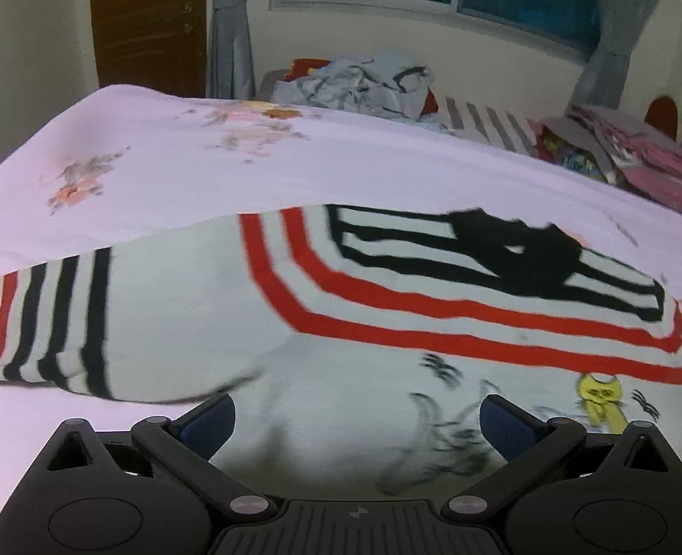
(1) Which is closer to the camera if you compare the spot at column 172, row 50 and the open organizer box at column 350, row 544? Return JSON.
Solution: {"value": null}
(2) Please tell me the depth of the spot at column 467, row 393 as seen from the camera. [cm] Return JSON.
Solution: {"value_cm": 22.5}
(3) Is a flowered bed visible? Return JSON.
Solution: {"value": true}
